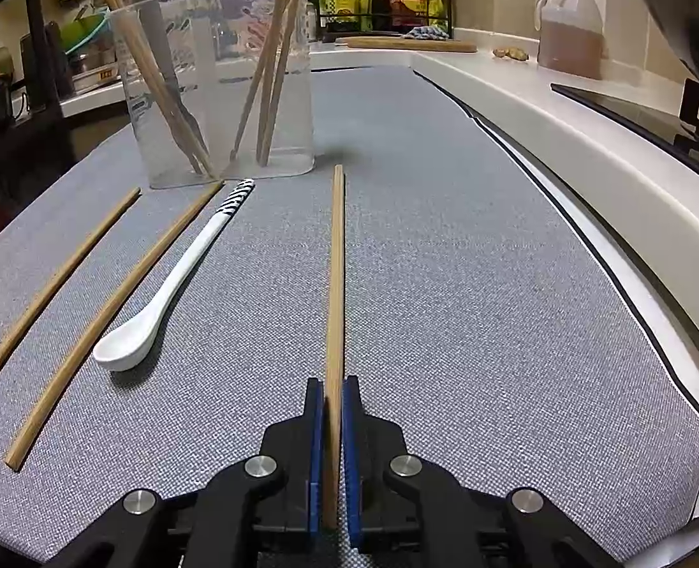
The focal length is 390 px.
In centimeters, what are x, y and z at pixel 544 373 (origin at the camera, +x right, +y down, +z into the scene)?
(7.6, 3.4, 13.6)

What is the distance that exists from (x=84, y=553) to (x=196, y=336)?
0.385 ft

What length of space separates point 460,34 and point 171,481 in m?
1.21

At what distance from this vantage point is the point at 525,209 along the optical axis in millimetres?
238

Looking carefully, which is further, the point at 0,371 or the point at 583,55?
the point at 583,55

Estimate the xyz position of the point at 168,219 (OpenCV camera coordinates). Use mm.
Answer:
(-123, -45, 245)

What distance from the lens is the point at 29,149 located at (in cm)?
66.0

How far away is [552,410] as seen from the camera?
0.401ft

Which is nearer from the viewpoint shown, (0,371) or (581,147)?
(0,371)

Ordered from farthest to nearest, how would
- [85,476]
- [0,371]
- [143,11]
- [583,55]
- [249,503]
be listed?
[583,55] → [143,11] → [0,371] → [85,476] → [249,503]

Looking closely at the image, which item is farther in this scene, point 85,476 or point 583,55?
point 583,55

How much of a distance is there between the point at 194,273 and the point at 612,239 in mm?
243

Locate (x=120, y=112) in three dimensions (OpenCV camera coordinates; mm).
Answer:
(-515, -399, 721)

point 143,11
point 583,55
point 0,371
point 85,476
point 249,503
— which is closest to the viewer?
point 249,503

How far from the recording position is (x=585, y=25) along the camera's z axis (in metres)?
0.57

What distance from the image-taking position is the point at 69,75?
2.620 ft

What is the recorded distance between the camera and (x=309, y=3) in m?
1.04

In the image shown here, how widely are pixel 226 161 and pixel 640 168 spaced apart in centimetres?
28.6

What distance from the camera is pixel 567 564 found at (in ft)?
0.16

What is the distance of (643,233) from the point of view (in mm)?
163

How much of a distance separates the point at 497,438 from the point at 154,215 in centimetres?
25.4

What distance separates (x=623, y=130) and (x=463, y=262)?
22.2cm

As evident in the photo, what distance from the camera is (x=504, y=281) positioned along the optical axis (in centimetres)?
18.1
